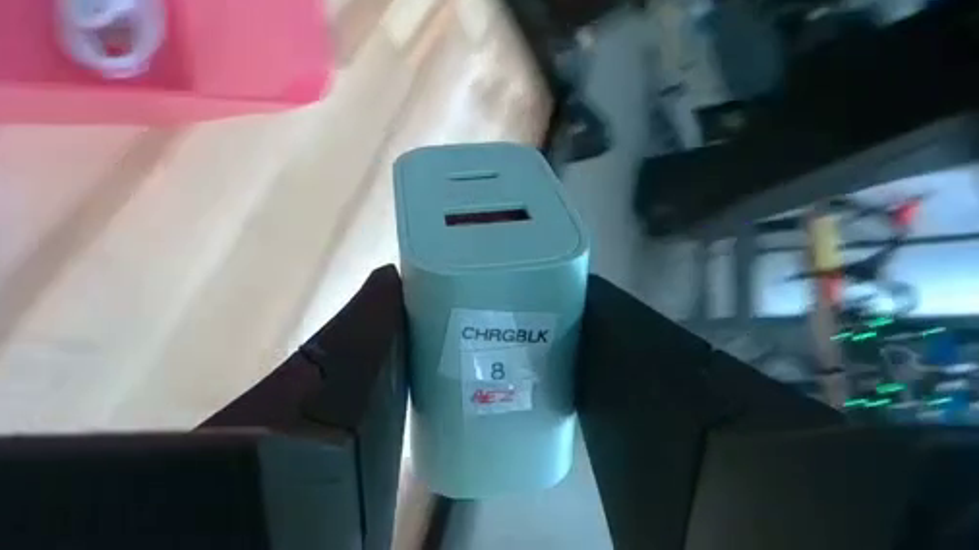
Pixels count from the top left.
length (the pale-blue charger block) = 56 millimeters
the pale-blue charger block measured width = 24 millimeters
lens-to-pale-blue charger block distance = 84 millimeters
